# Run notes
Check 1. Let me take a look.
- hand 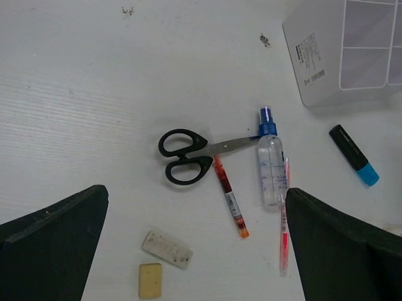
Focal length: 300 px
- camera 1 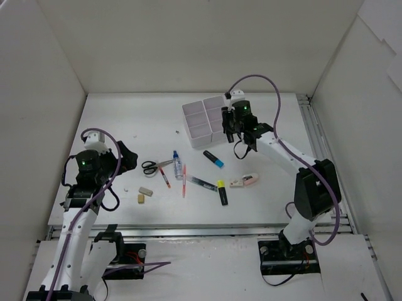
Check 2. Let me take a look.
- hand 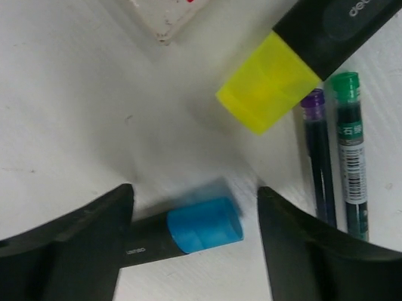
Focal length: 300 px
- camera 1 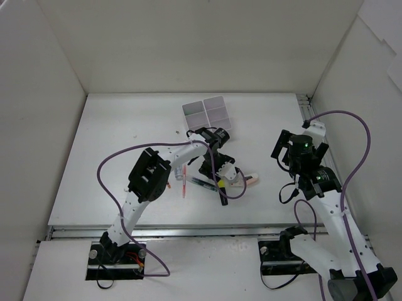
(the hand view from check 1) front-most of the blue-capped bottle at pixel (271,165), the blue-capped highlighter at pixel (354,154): The blue-capped bottle
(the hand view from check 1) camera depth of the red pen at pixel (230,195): 35.7 cm
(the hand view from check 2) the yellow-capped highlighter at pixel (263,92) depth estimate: 10.8 cm
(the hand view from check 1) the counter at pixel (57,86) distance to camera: 31.9 cm
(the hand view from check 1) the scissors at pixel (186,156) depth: 33.7 cm
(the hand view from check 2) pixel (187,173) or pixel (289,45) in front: Pixel (289,45)
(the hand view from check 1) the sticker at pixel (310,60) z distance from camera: 41.3 cm
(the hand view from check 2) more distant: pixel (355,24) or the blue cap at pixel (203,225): The blue cap at pixel (203,225)
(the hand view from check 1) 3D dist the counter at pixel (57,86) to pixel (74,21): 8.3 cm
